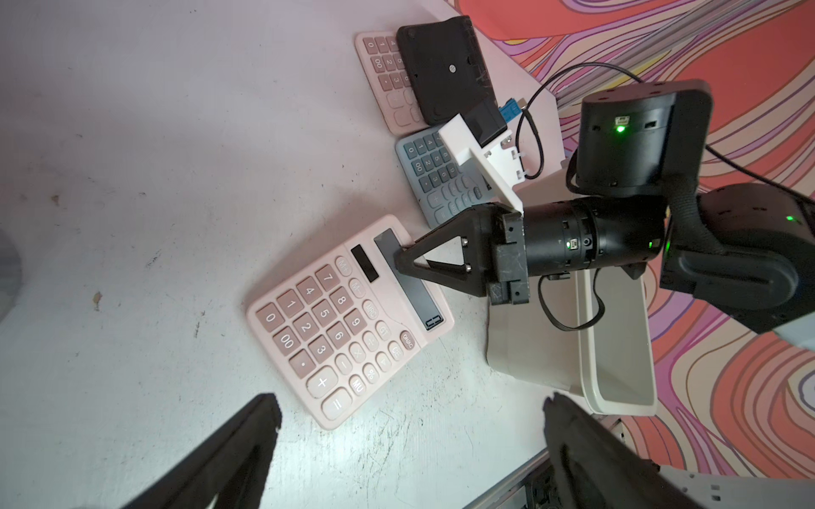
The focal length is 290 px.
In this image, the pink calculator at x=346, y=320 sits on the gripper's left.
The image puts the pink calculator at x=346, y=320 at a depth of 24.4 cm.
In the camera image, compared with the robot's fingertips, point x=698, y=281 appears higher.
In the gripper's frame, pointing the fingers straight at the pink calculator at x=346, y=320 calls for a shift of 5.3 cm to the left and 7.3 cm down.
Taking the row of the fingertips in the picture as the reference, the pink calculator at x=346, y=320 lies above it.
